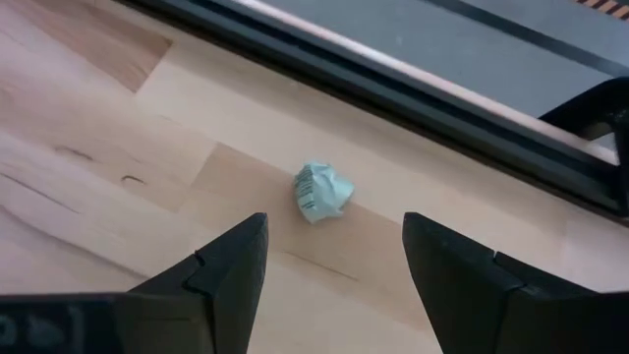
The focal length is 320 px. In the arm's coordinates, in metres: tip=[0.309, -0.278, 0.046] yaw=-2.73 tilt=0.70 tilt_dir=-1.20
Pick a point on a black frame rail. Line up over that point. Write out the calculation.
Black frame rail: pixel (413, 93)
Where the gripper would land: (329, 248)
Offset right in the picture ≈ 0.047 m
Offset up in the picture ≈ 0.082 m
Picture right, in the arm's axes = (cos(yaw), sin(yaw)) = (cos(-2.73), sin(-2.73)) = (-0.916, -0.400)
Picture up, in the arm's axes = (-sin(yaw), cos(yaw)) = (0.400, -0.916)
Move = offset right × picture right + offset up × picture up = 0.047 × (-0.916, -0.400) + 0.082 × (0.400, -0.916) = (-0.010, -0.094) m
New position = tip + move = (0.309, -0.278) + (-0.010, -0.094) = (0.299, -0.372) m
Length of the move = √((-0.010)² + (-0.094)²) = 0.095 m
Already lined up (within 0.02 m)? 0.095 ≥ 0.02, so no
